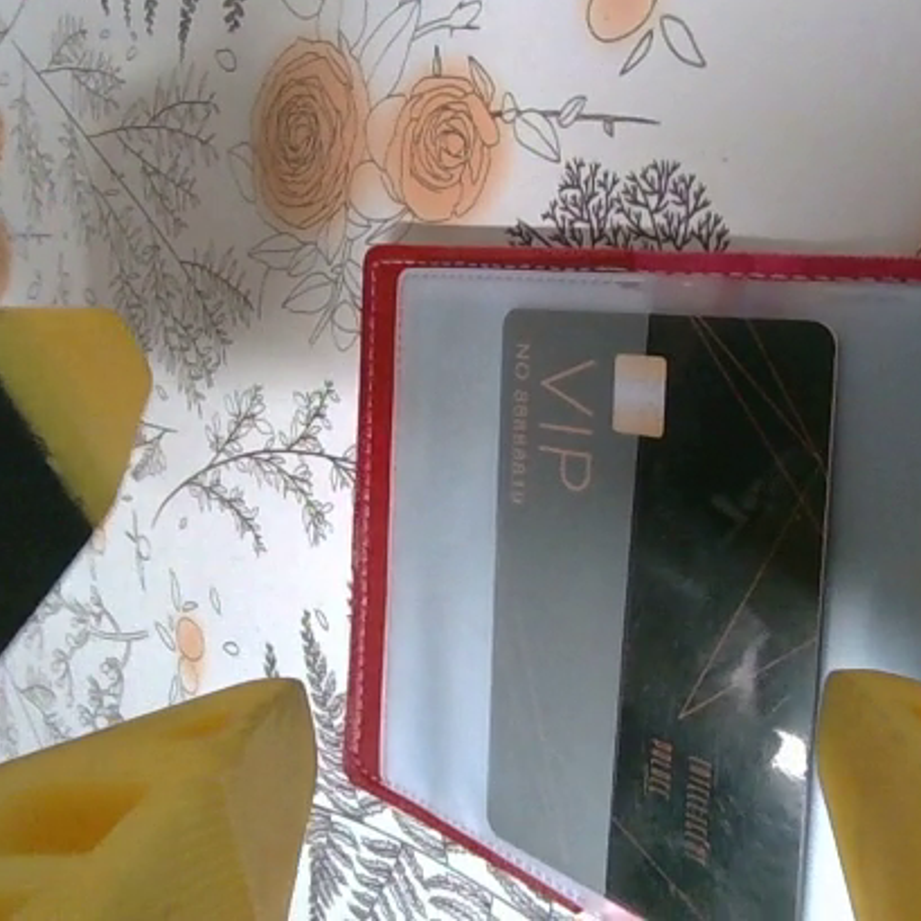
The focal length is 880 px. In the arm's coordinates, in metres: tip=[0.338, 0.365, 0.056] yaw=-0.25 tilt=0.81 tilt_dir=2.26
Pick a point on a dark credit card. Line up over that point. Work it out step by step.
Dark credit card: pixel (696, 609)
Spot straight below the gripper: (721, 643)
Error right in the picture ≈ -0.003 m
Error up in the picture ≈ 0.004 m
Picture right, in the arm's axes = (cos(yaw), sin(yaw)) = (cos(-0.25), sin(-0.25)) = (0.969, -0.247)
Picture up, in the arm's axes = (-sin(yaw), cos(yaw)) = (0.247, 0.969)
Move = error right * picture right + error up * picture up = -0.003 * (0.969, -0.247) + 0.004 * (0.247, 0.969) = (-0.002, 0.005) m
Goal = tip + move = (0.338, 0.365) + (-0.002, 0.005) = (0.336, 0.370) m
Distance to move = sqrt((-0.002)^2 + 0.005^2) = 0.005 m
Lined up before moving (within 0.02 m)? 0.005 < 0.02, so yes
